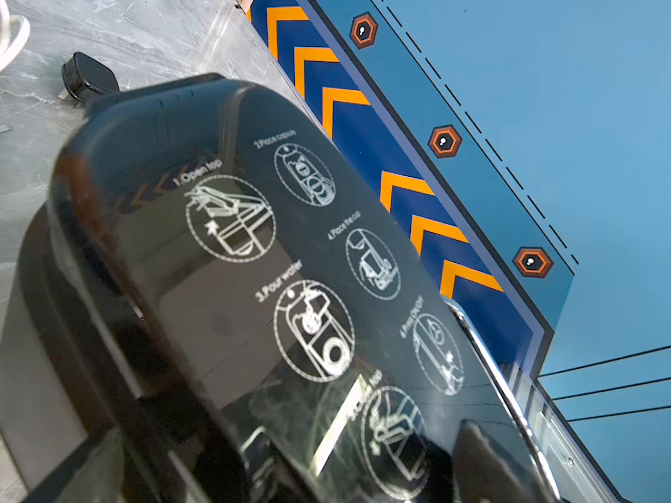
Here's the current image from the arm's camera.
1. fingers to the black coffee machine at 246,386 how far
approx 0.9in
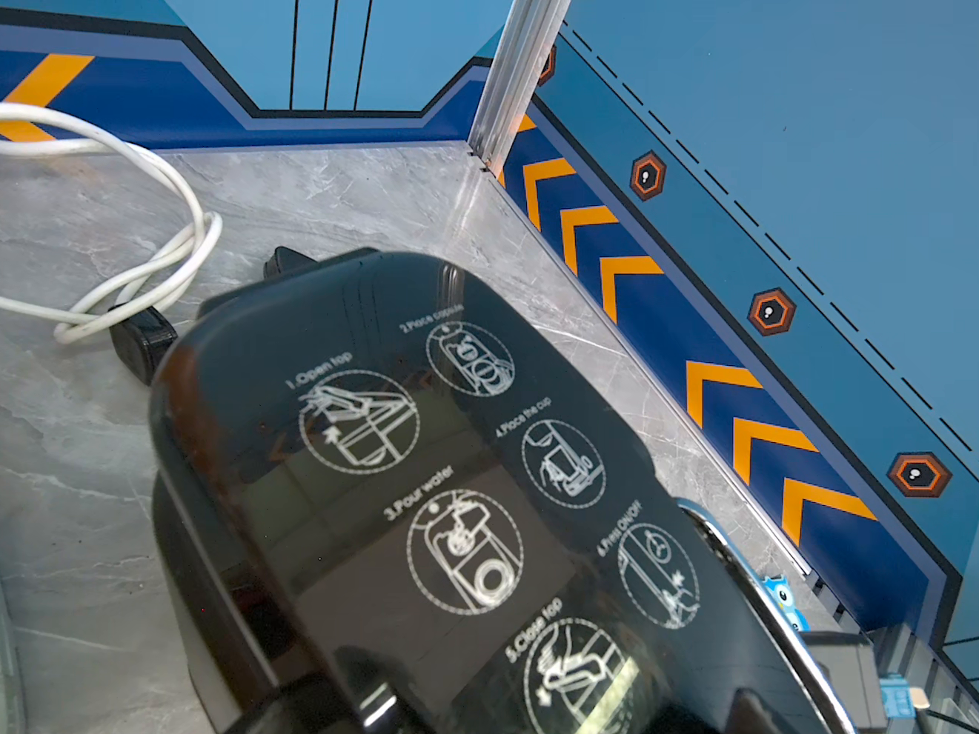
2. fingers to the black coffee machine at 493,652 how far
approx 0.7in
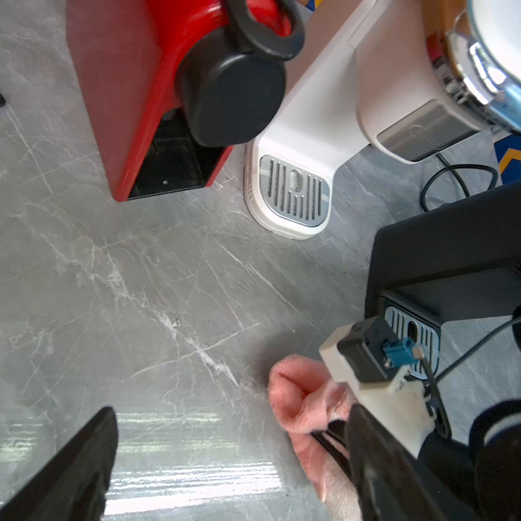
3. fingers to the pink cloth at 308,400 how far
approx 7.2in
